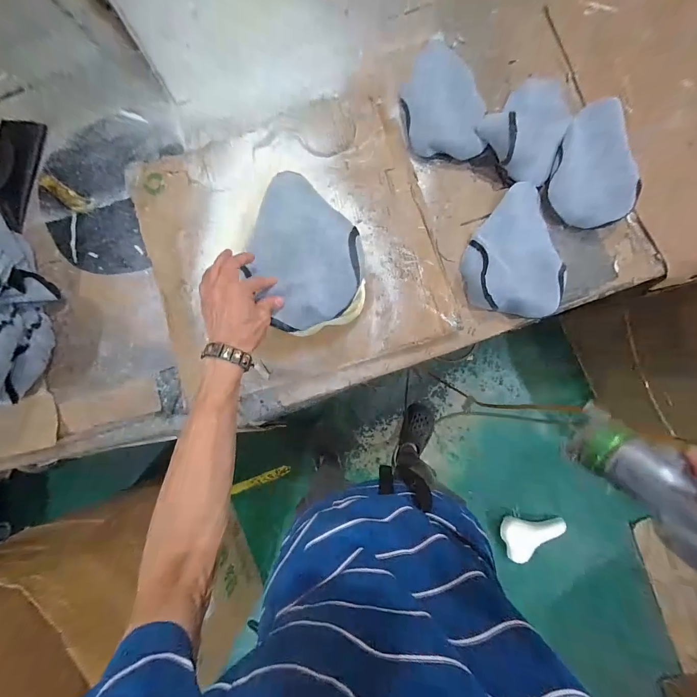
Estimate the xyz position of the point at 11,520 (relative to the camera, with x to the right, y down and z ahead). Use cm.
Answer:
(-152.9, 78.0, 146.8)

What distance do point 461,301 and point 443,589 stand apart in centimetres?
50.3

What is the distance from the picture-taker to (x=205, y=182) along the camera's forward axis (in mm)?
707

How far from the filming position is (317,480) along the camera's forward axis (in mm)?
1327

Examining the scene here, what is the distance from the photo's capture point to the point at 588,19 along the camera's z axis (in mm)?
781

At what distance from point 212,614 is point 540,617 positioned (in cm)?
115.8

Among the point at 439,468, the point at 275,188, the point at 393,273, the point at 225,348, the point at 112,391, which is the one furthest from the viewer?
the point at 439,468

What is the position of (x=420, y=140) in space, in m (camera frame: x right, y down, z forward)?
(0.152, -0.441, 0.686)

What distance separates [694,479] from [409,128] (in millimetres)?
753

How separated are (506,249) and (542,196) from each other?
0.545 ft

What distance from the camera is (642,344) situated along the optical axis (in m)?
1.030

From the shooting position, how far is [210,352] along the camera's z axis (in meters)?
0.395

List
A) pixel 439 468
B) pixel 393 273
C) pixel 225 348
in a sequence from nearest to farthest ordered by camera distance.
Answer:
pixel 225 348 → pixel 393 273 → pixel 439 468

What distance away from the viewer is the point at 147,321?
0.709 m

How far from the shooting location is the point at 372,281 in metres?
0.657

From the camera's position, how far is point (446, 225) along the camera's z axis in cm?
68.0

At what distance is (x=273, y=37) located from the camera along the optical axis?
2.300 feet

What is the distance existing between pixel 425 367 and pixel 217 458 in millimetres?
1124

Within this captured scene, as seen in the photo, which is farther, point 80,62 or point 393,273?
point 80,62

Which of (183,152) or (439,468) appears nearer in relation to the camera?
(183,152)

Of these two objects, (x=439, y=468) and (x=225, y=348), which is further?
(x=439, y=468)

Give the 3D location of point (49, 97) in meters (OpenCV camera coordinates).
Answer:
(-0.679, -0.572, 0.734)

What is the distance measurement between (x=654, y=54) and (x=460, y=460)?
4.466ft
